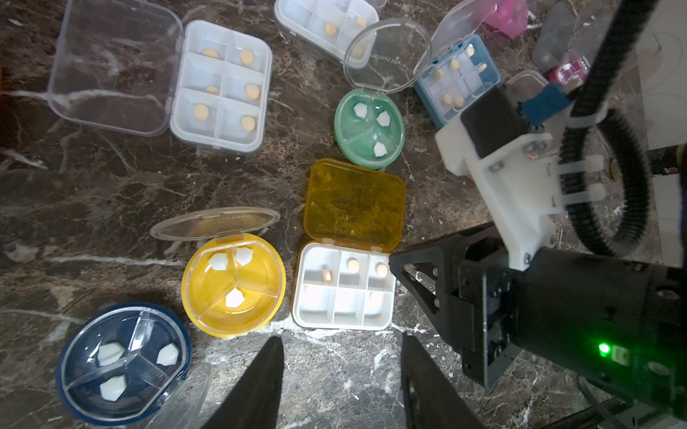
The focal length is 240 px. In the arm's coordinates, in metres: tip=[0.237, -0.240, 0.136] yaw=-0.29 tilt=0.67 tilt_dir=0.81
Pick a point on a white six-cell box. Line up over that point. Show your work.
White six-cell box: at (222, 85)
Where the gripper would land: (292, 292)
Offset right in the picture ≈ -0.063 m
Offset up in the picture ≈ 0.163 m
Picture right, in the arm's axes = (cos(yaw), sin(yaw)) = (cos(-0.29), sin(-0.29)) = (0.958, -0.286)
Picture up, in the arm's axes = (-sin(yaw), cos(yaw)) = (0.286, 0.958)
Move = offset right · picture right + offset up · picture up = -0.063 · (0.958, -0.286) + 0.163 · (0.286, 0.958) = (-0.014, 0.174) m
New position = tip + move = (0.237, -0.240) + (-0.014, 0.174) = (0.223, -0.066) m
Length of the move = √((-0.014)² + 0.174²) = 0.175 m
Already lined up (within 0.02 m)? 0.175 ≥ 0.02, so no
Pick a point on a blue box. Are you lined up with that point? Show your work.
Blue box: at (457, 79)
Where the gripper would land: (292, 292)
Offset right in the picture ≈ 0.188 m
Offset up in the picture ≈ 0.221 m
Picture right, in the arm's axes = (cos(yaw), sin(yaw)) = (cos(-0.29), sin(-0.29)) = (0.958, -0.286)
Picture up, in the arm's axes = (-sin(yaw), cos(yaw)) = (0.286, 0.958)
Move = offset right · picture right + offset up · picture up = 0.188 · (0.958, -0.286) + 0.221 · (0.286, 0.958) = (0.243, 0.158) m
New position = tip + move = (0.237, -0.240) + (0.243, 0.158) = (0.480, -0.082) m
Length of the move = √(0.243² + 0.158²) = 0.290 m
Lined up (within 0.02 m)? 0.290 ≥ 0.02, so no
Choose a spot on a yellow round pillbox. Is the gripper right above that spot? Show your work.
Yellow round pillbox: at (234, 283)
Where the gripper would land: (292, 292)
Offset right in the picture ≈ -0.047 m
Offset up in the picture ≈ 0.009 m
Picture right, in the arm's axes = (cos(yaw), sin(yaw)) = (cos(-0.29), sin(-0.29)) = (0.958, -0.286)
Picture up, in the arm's axes = (-sin(yaw), cos(yaw)) = (0.286, 0.958)
Move = offset right · picture right + offset up · picture up = -0.047 · (0.958, -0.286) + 0.009 · (0.286, 0.958) = (-0.042, 0.022) m
New position = tip + move = (0.237, -0.240) + (-0.042, 0.022) = (0.195, -0.218) m
Length of the move = √((-0.042)² + 0.022²) = 0.047 m
Lined up (within 0.02 m)? 0.047 ≥ 0.02, so no
